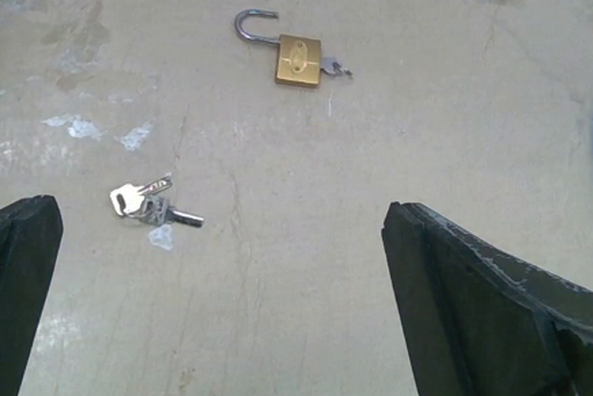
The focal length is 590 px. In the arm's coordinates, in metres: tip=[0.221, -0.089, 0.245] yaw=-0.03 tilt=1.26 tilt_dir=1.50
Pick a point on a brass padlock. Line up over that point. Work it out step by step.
Brass padlock: pixel (301, 63)
Spot straight below the gripper: (187, 309)
Offset right in the image ≈ 0.074 m
Offset up in the image ≈ 0.171 m
Image right, in the arm's axes = (cos(yaw), sin(yaw)) = (cos(-0.03), sin(-0.03)) = (1.000, -0.030)
Image up, in the arm's axes = (-sin(yaw), cos(yaw)) = (0.030, 1.000)
Move = offset right × image right + offset up × image up = 0.074 × (1.000, -0.030) + 0.171 × (0.030, 1.000) = (0.079, 0.169) m
New position = tip + move = (0.221, -0.089) + (0.079, 0.169) = (0.300, 0.080) m
Length of the move = √(0.079² + 0.169²) = 0.187 m
Lined up already (within 0.02 m)? 0.187 ≥ 0.02, so no
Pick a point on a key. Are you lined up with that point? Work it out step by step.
Key: pixel (129, 196)
Spot straight below the gripper: (187, 309)
Offset right in the image ≈ -0.041 m
Offset up in the image ≈ 0.069 m
Image right, in the arm's axes = (cos(yaw), sin(yaw)) = (cos(-0.03), sin(-0.03)) = (1.000, -0.030)
Image up, in the arm's axes = (-sin(yaw), cos(yaw)) = (0.030, 1.000)
Move = offset right × image right + offset up × image up = -0.041 × (1.000, -0.030) + 0.069 × (0.030, 1.000) = (-0.039, 0.070) m
New position = tip + move = (0.221, -0.089) + (-0.039, 0.070) = (0.182, -0.019) m
Length of the move = √((-0.039)² + 0.070²) = 0.080 m
Lined up (within 0.02 m)? 0.080 ≥ 0.02, so no
